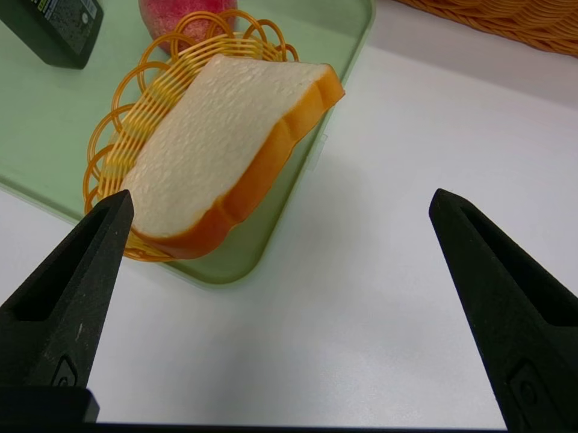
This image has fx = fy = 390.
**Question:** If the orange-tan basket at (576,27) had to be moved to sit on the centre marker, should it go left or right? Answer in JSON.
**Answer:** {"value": "left"}

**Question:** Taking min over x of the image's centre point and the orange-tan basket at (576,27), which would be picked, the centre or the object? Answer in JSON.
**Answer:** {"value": "the centre"}

